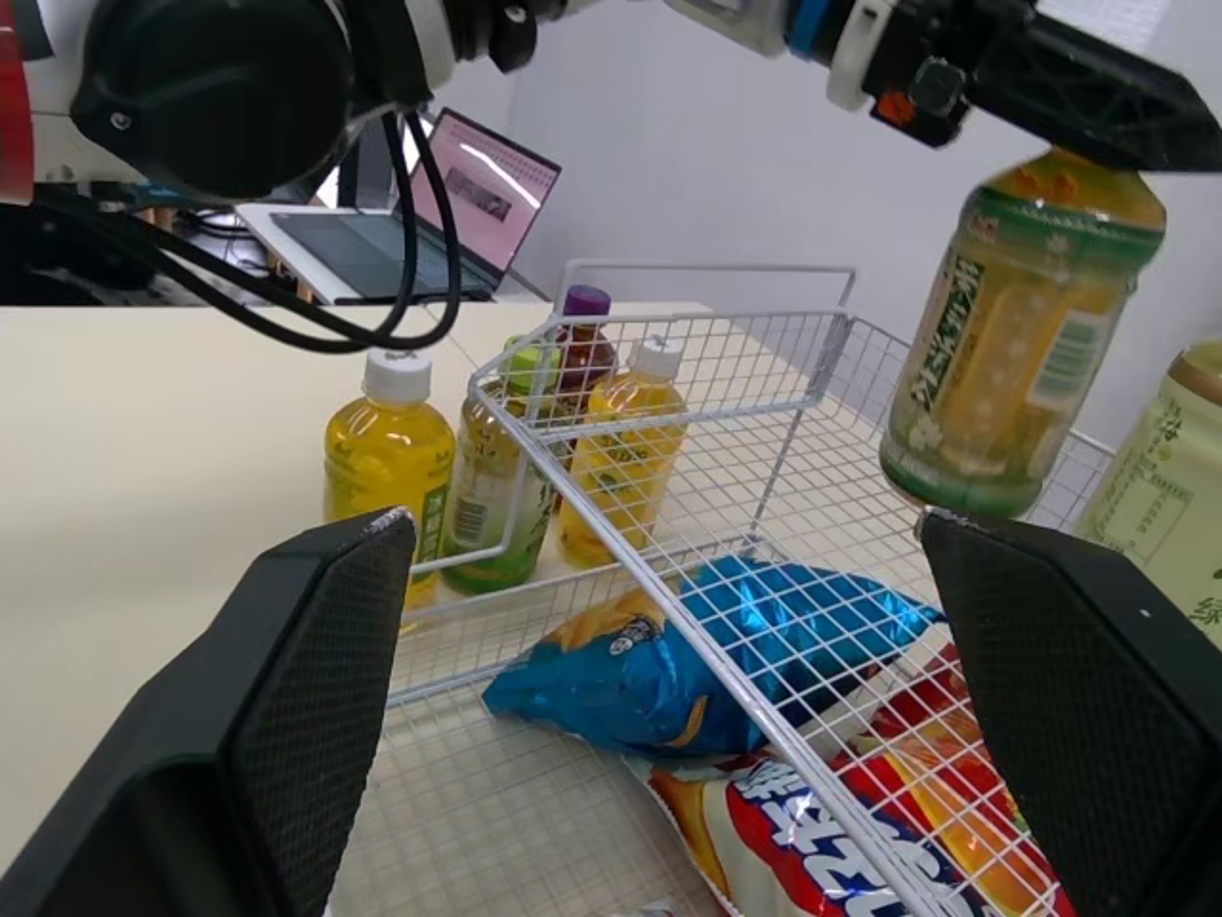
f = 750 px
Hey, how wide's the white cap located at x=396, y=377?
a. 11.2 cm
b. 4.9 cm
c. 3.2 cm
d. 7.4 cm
c. 3.2 cm
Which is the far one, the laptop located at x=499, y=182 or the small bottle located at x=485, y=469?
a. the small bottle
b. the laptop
b. the laptop
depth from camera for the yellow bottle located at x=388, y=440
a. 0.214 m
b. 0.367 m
b. 0.367 m
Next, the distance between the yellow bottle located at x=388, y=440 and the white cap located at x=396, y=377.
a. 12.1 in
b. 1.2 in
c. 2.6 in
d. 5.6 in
b. 1.2 in
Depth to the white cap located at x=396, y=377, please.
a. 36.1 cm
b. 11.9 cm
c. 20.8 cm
a. 36.1 cm
